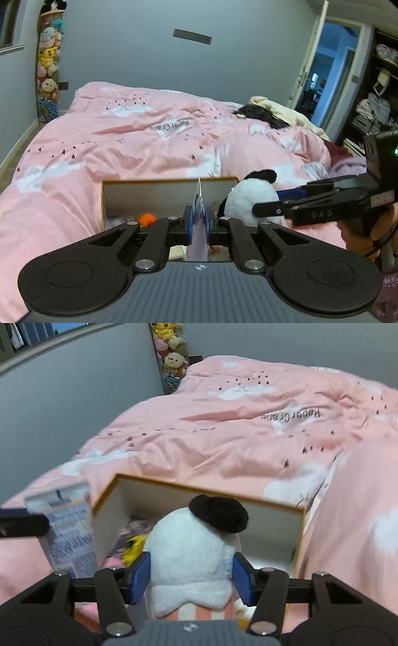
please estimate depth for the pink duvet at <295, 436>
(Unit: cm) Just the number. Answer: 49.0
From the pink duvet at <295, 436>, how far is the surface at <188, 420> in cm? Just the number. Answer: 32.1
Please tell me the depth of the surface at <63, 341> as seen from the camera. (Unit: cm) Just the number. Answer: 115.5
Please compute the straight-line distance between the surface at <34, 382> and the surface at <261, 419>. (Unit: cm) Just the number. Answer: 122.6
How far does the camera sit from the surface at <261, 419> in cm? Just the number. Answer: 66.7
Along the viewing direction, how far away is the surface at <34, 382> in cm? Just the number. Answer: 106.3
